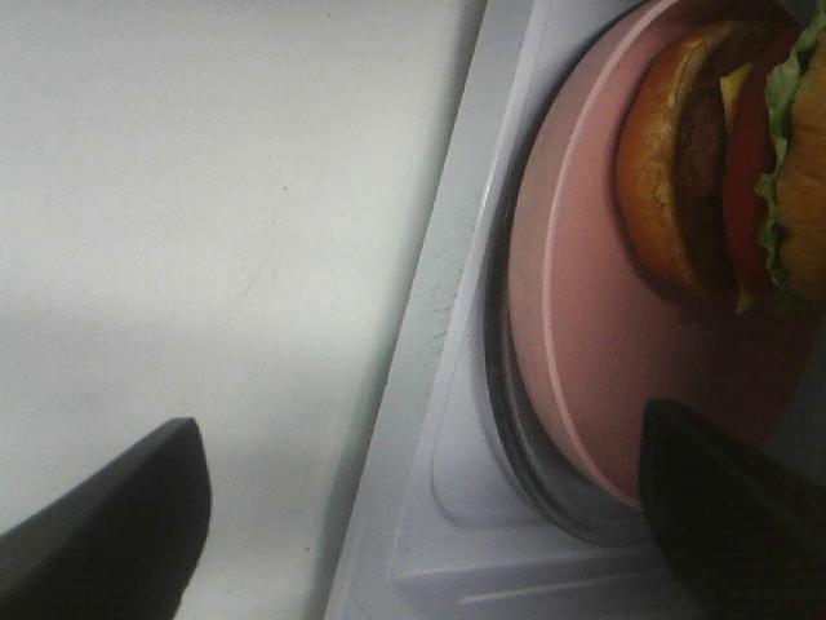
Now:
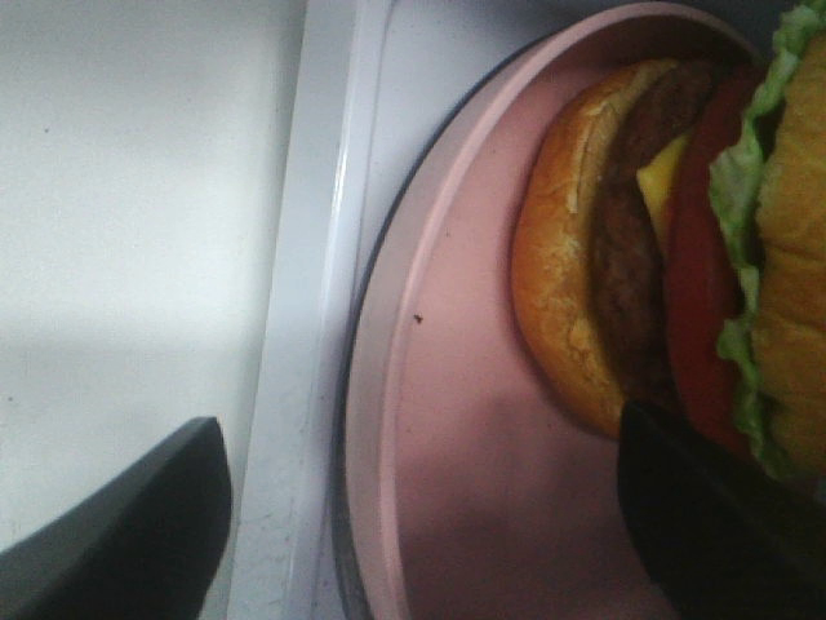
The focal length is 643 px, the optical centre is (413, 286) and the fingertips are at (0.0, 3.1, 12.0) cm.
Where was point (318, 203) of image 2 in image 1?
[503, 71]
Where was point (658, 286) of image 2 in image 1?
[722, 154]
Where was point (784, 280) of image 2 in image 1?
[802, 148]
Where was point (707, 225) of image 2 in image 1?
[760, 112]
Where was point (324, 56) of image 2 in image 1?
out of view
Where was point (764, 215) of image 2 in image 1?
[796, 108]
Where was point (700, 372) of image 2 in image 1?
[742, 207]
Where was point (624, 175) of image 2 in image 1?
[708, 84]
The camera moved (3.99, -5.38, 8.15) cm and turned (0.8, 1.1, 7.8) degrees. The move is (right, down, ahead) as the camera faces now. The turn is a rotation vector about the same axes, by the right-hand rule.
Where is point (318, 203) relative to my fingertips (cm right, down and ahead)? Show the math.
In image 1: (503, 71)
Lens distortion: small
With the camera's turn undone = (503, 71) rotated by (-0.8, -1.1, -7.8) degrees = (461, 72)
Parallax in x = 461 − 318 = 143 px
Pixels from centre = 461 − 413 = 48 px
Depth = (focal length × move right − pixels from centre × move ahead) ÷ parallax = (643 × 3.99 − 48 × 8.15) ÷ 143 = (2565.57 − 391.2) ÷ 143 = 2174.37 ÷ 143 = 15.2 cm
Right of the camera = (x − centre x) × depth ÷ focal length = (318 − 413) × 15.2 ÷ 643 = -2.2 cm
Down from the camera = (y − centre y) × depth ÷ focal length = (203 − 286) × 15.2 ÷ 643 = -2.0 cm
Offset = (right, down, depth) − fingertips = (-2.2, -2.0, 15.2) − (0.0, 3.1, 12.0) = (-2.2, -5.1, 3.2) cm
Between the fingers? no
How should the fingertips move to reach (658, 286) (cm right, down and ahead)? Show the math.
In image 1: (722, 154)
Lens distortion: small
With the camera's turn undone = (722, 154) rotated by (-0.8, -1.1, -7.8) degrees = (686, 125)
Parallax in y = 125 − 286 = -161 px
Pixels from centre = 125 − 286 = -161 px
Depth = (focal length × move down − pixels from centre × move ahead) ÷ parallax = (643 × (-5.38) − (-161) × 8.15) ÷ (-161) = (-3459.34 − (-1312.15)) ÷ (-161) = -2147.19 ÷ (-161) = 13.3 cm
Right of the camera = (x − centre x) × depth ÷ focal length = (658 − 413) × 13.3 ÷ 643 = 5.1 cm
Down from the camera = (y − centre y) × depth ÷ focal length = (286 − 286) × 13.3 ÷ 643 = 0.0 cm
Offset = (right, down, depth) − fingertips = (5.1, 0.0, 13.3) − (0.0, 3.1, 12.0) = (5.1, -3.1, 1.3) cm
Between the fingers? no
